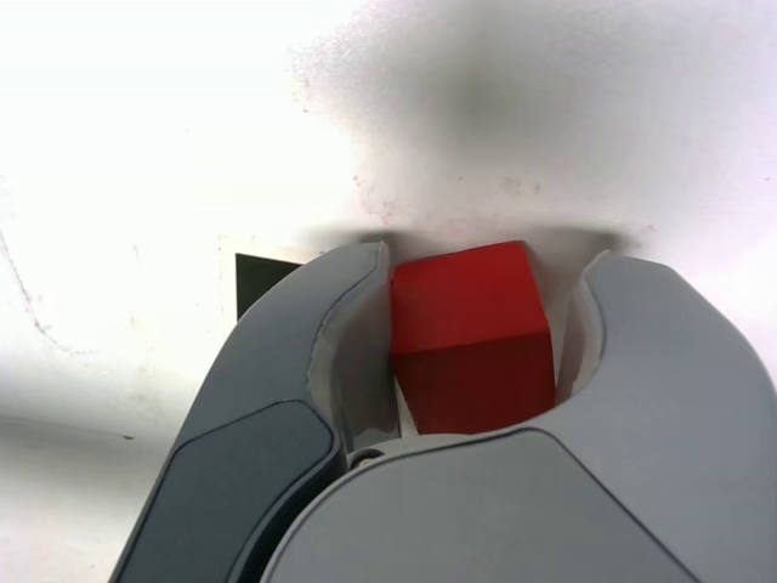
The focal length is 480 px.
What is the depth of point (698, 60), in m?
0.113
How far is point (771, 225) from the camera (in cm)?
13.6
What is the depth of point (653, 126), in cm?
12.3
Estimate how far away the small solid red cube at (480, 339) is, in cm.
11.8
